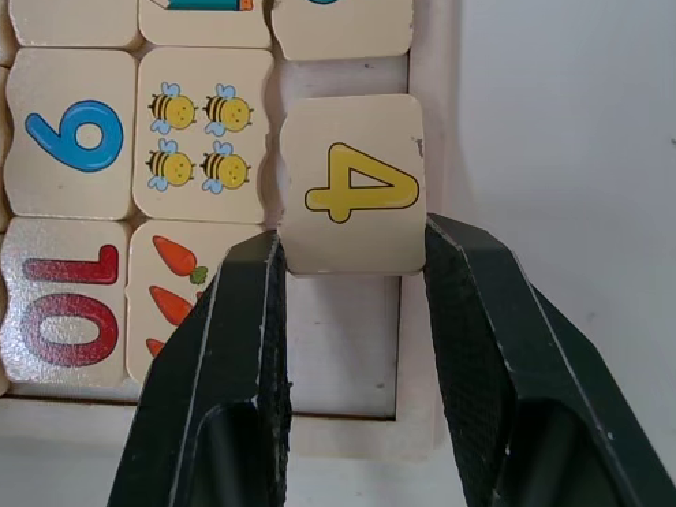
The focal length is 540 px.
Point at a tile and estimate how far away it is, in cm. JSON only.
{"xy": [70, 96], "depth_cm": 11.0}
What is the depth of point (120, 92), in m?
0.109
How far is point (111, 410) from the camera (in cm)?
11.5
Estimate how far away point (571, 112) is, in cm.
10.7
